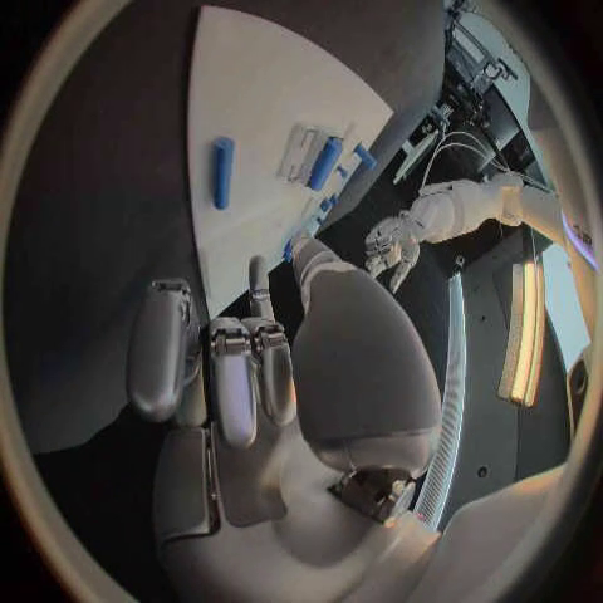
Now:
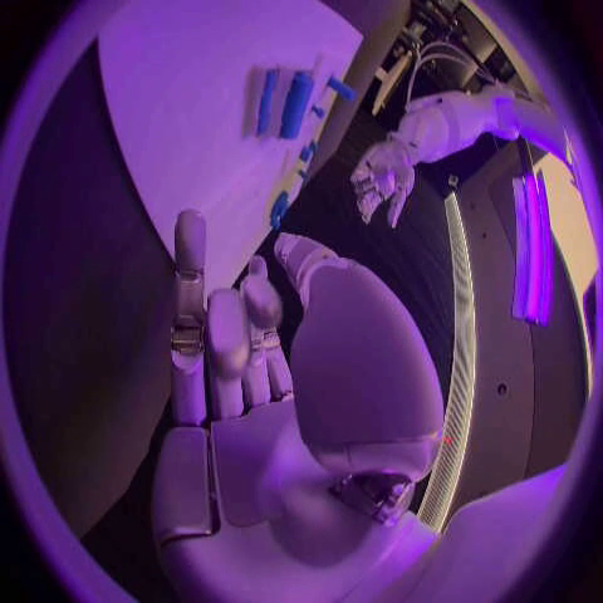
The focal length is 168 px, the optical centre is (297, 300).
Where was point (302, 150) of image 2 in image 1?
[323, 200]
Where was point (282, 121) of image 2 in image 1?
[311, 173]
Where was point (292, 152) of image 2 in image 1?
[314, 201]
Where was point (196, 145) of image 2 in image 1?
[243, 170]
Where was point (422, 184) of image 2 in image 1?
[427, 260]
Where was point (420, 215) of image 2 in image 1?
[423, 289]
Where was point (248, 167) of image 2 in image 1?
[275, 202]
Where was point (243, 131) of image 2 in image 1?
[279, 172]
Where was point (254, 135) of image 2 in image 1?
[286, 178]
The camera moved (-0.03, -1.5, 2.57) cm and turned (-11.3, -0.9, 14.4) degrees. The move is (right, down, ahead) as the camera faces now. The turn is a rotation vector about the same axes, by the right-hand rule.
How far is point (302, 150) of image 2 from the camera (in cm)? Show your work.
Same point in image 1: (323, 200)
Lens distortion: too large to triangulate
Estimated depth ≈ 27.2 cm
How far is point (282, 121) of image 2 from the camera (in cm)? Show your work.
Same point in image 1: (311, 173)
Lens distortion: too large to triangulate
Estimated depth ≈ 14.1 cm
